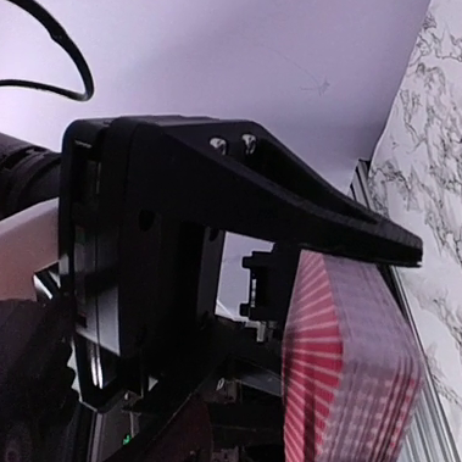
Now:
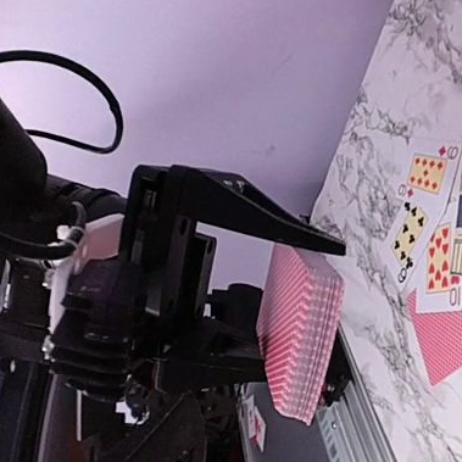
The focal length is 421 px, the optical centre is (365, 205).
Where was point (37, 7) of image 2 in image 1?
out of view
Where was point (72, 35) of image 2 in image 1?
out of view
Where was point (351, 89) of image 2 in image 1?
[417, 13]
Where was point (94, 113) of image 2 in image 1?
[120, 55]
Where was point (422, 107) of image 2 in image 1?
out of view
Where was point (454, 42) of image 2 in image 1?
out of view
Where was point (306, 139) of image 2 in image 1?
[365, 73]
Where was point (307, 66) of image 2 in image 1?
out of view
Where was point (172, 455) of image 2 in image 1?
on the gripper
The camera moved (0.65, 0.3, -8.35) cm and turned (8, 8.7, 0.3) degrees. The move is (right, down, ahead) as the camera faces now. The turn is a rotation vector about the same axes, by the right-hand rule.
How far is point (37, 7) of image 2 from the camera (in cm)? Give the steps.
Same point in image 1: out of view, so can't triangulate
Estimated depth ~ 39.5 cm
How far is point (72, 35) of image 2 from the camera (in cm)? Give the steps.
Same point in image 1: out of view, so can't triangulate
Estimated depth ~ 43.5 cm
